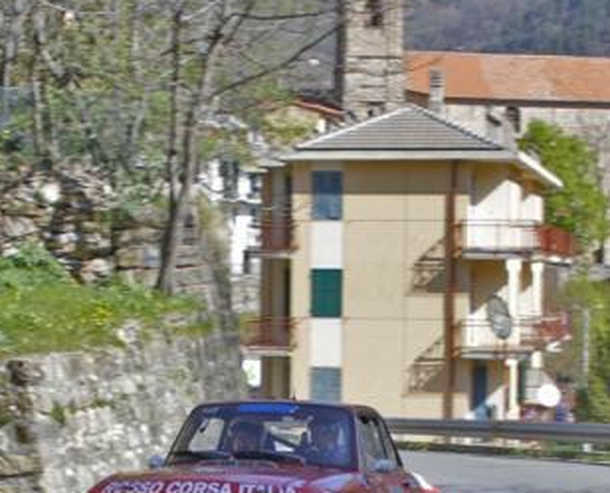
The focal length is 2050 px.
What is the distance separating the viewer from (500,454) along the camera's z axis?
4393 cm

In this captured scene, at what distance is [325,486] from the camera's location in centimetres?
1399

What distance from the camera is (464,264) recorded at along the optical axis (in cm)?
6978

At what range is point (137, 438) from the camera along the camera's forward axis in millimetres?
20487

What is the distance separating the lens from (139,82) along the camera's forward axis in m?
27.1

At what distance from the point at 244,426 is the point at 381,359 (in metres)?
54.5

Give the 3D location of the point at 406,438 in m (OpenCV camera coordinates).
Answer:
(2.48, 4.67, 49.82)

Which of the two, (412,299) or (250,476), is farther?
(412,299)

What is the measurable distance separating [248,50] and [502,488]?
8032mm

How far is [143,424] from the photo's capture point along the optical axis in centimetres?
2068

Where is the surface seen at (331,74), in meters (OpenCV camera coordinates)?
(0.43, -2.77, 33.21)

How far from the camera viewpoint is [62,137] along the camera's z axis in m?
25.6

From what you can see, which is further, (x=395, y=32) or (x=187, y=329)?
(x=395, y=32)

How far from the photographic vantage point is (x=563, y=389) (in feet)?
244

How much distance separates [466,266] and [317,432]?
5497cm

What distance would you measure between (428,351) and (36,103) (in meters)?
45.1

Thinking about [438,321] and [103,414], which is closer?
[103,414]

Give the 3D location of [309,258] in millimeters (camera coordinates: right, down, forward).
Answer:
(168, 408, 70209)

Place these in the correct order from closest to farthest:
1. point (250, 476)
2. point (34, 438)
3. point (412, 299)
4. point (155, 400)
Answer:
1. point (250, 476)
2. point (34, 438)
3. point (155, 400)
4. point (412, 299)

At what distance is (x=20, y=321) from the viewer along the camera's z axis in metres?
19.4

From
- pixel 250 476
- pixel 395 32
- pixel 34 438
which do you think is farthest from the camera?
pixel 395 32

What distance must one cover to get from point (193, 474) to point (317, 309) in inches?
2191

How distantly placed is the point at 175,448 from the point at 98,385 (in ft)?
14.2
